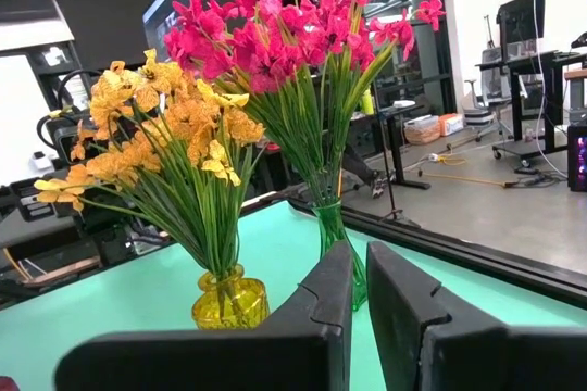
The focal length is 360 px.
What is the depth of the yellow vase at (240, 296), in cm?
33.9
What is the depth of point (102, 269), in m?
0.675
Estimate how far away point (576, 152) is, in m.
2.465
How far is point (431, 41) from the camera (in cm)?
448.2
